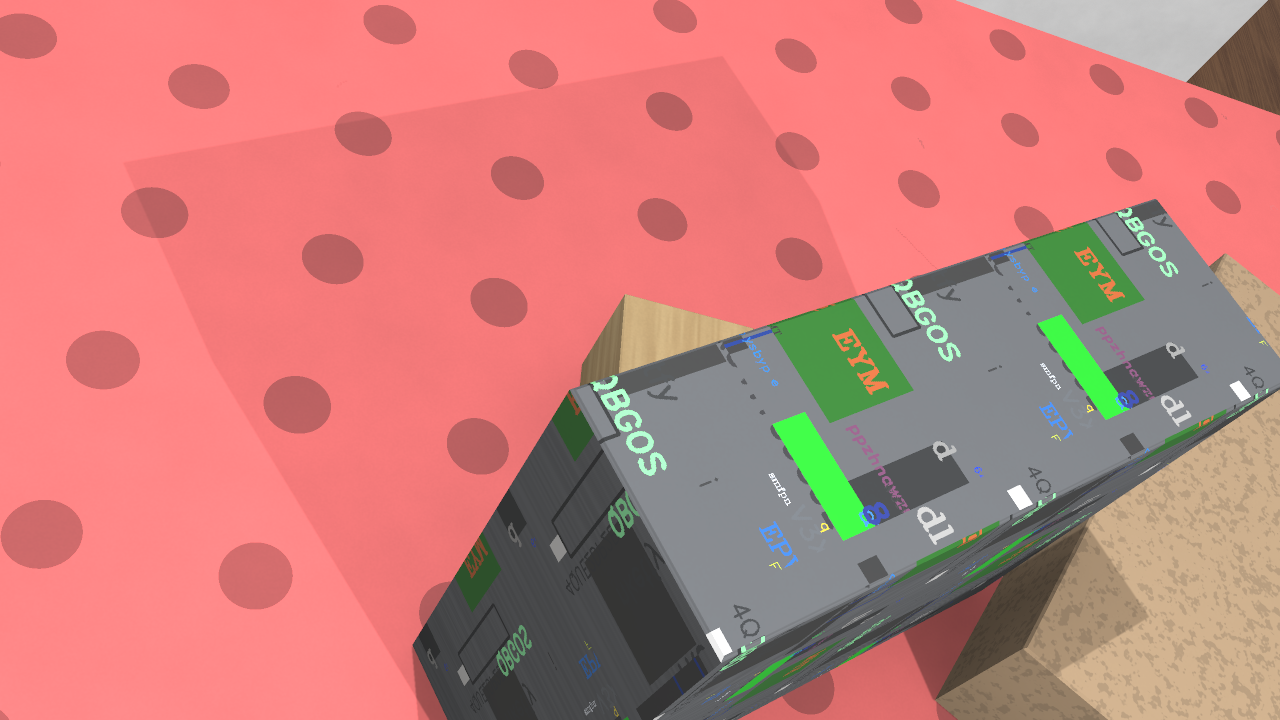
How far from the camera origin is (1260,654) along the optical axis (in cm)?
40.6

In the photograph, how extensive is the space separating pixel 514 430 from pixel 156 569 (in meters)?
0.12

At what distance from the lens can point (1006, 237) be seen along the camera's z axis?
1.788 ft

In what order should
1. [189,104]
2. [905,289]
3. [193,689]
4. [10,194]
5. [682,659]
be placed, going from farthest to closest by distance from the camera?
[189,104] → [10,194] → [193,689] → [905,289] → [682,659]

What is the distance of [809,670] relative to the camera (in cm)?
35.9

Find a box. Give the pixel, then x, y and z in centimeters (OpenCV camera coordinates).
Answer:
[836,477], at (3.9, 2.4, 26.0)

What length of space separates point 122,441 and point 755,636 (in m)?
0.21

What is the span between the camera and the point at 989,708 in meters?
0.40

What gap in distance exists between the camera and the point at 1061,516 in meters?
0.34

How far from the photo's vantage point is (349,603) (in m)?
0.36

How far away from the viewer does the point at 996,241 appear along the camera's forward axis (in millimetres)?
542

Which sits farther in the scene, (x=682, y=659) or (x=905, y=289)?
(x=905, y=289)

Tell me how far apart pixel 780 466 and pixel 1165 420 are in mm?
106

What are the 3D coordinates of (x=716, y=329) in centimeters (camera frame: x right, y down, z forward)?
(2.4, -0.9, 40.5)

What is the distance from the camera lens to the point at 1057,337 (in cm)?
30.5

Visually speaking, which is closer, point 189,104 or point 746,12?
point 189,104

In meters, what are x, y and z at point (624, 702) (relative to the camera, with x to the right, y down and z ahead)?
(-0.003, 0.070, 0.266)

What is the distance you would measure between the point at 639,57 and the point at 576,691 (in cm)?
30.9
